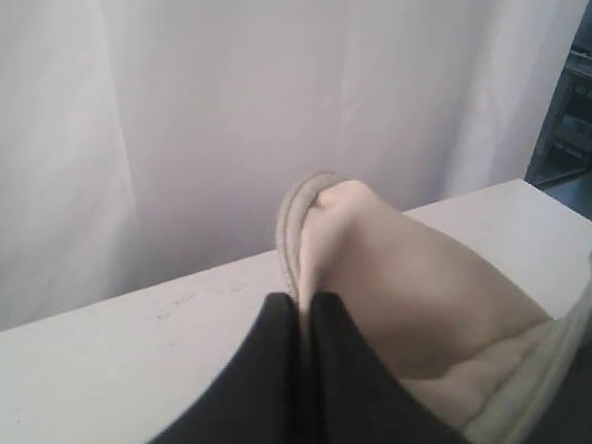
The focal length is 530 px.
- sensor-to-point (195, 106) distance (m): 0.505
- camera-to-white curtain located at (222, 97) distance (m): 0.514
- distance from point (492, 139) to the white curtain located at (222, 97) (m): 0.420
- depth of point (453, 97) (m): 0.685
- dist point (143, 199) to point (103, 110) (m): 0.103
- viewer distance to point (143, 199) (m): 0.535
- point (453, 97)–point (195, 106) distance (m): 0.357
